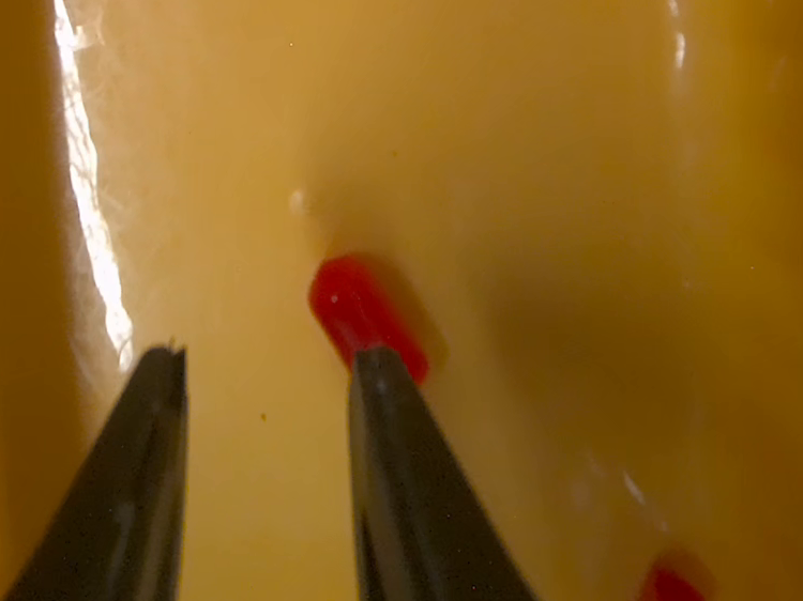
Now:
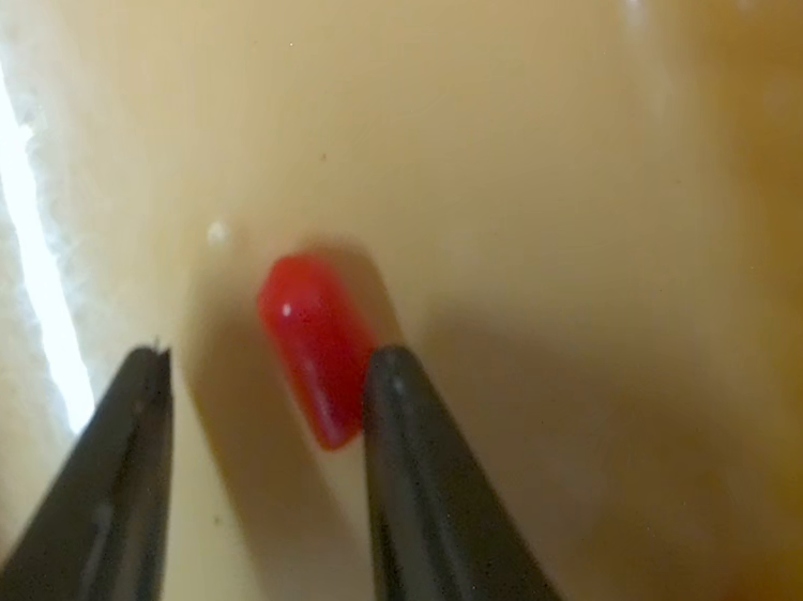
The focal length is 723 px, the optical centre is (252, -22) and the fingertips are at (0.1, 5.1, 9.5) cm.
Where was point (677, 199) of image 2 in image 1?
[681, 240]
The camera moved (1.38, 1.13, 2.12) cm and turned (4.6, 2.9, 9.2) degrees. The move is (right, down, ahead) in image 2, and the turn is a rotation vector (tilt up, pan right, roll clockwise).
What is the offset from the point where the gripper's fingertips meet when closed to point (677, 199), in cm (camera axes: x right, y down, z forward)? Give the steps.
Same point in image 1: (681, 240)
Lens distortion: small, but non-square pixels can throw off triangulation
Estimated depth ≈ 10.7 cm
Right of the camera ≈ 6.3 cm
Down from the camera ≈ 3.1 cm
From the fingertips = (right, down, depth) - fingertips = (6.3, 3.1, 10.7) - (0.1, 5.1, 9.5) = (6.2, -2.0, 1.2) cm
Between the fingers? no
